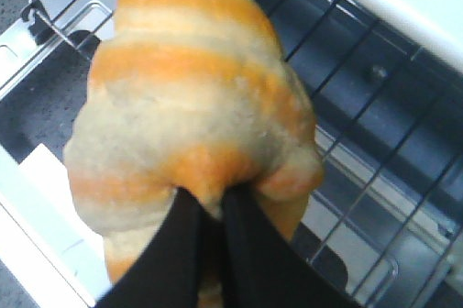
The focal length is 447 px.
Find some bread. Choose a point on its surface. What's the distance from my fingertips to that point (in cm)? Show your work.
Where the fingertips would meet: at (217, 215), depth ≈ 11.7 cm
Bread: at (194, 86), depth ≈ 10.7 cm
Ahead = object depth - fingertip depth = 10.7 - 11.7 = -1.0 cm
Right of the fingertips ≈ -0.6 cm
Down from the fingertips ≈ -3.4 cm
Distance = sqrt(ahead^2 + right^2 + down^2) = sqrt((-1.0)^2 + (-0.6)^2 + (-3.4)^2) = 3.6 cm
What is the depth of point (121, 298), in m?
0.067
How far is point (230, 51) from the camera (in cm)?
11.5
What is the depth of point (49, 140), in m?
0.290
